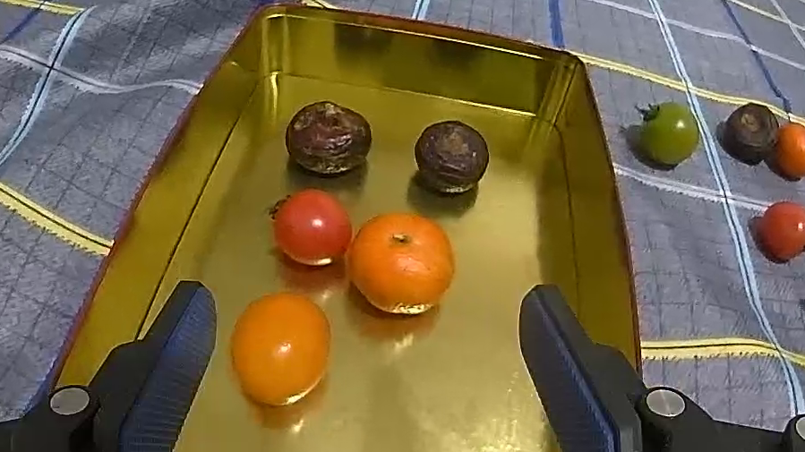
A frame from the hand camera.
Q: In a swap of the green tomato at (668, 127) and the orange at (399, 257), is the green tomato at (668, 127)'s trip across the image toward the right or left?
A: left
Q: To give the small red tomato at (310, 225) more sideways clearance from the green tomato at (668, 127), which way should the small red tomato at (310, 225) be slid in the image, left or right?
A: left
